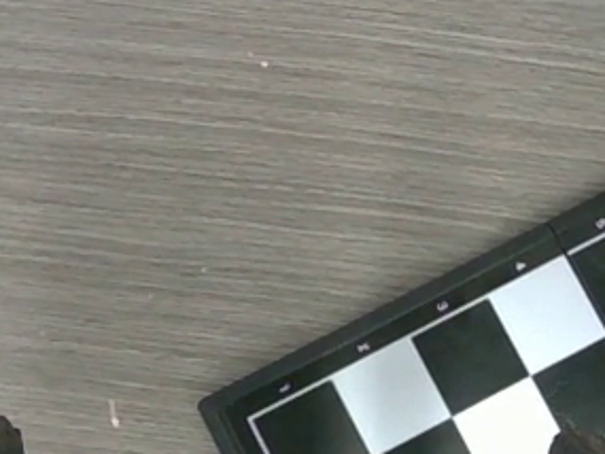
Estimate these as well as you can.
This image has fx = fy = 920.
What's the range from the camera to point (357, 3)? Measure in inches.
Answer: The depth is 14.4 in.
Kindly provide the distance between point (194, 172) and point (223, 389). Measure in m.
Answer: About 0.085 m apart.
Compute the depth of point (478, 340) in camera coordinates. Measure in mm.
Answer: 324 mm.
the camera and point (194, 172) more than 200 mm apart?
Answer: Yes.
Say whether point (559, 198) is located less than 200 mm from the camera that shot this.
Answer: No.
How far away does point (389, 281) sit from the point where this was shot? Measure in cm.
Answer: 34.5 cm or so.
